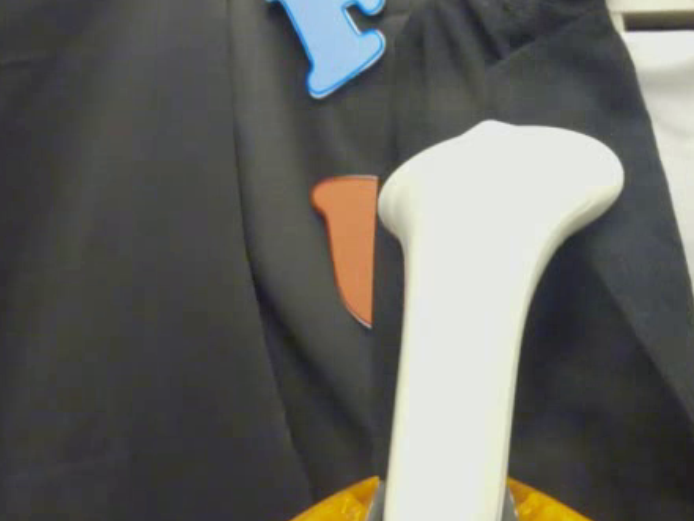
Query: Find the depth of the surface at (611, 16). Report lengths in inches.
Result: 8.2
Query: The surface at (52, 301) or the surface at (594, 301), farther from camera?
Result: surface at (52, 301)
Query: I'd like to know which is nearer the camera: the surface at (666, 279) or the surface at (450, 501).
Result: surface at (450, 501)
Query: Please tell me the depth of the surface at (674, 62) as seen from the camera. Report lengths in inches.
Result: 7.3
Query: So how far away from us is the surface at (658, 189) in this picture in inches?
Result: 7.7
Query: Please determine how far apart the surface at (52, 301) and the surface at (658, 189) are. Report lengths in inches.
Result: 31.0
